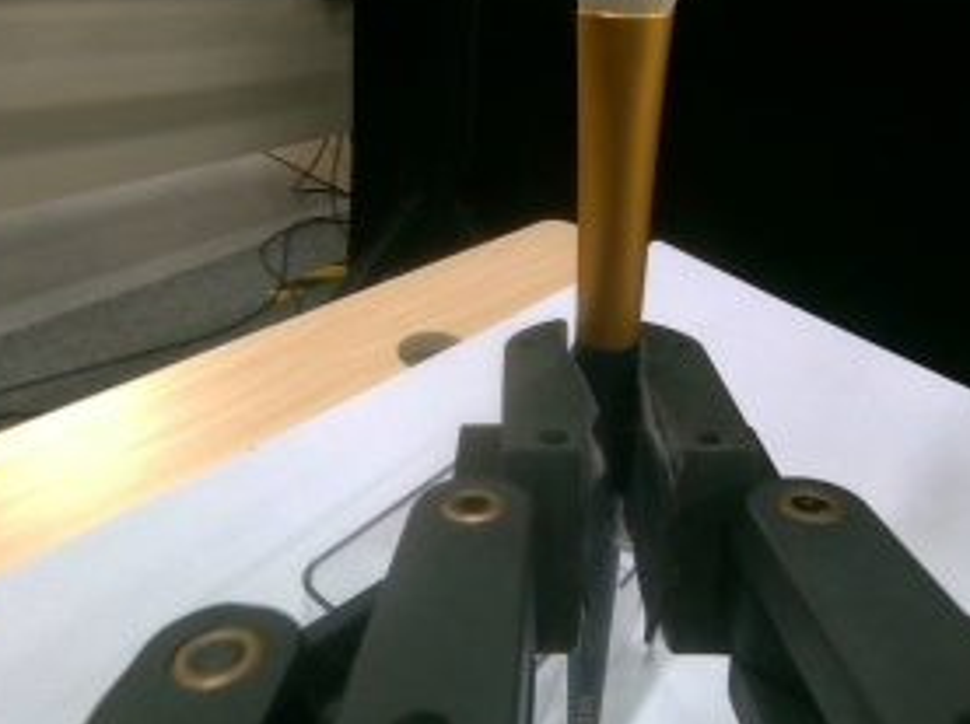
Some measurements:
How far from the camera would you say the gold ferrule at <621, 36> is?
3.0 in
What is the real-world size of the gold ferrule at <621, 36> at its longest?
1.5 in
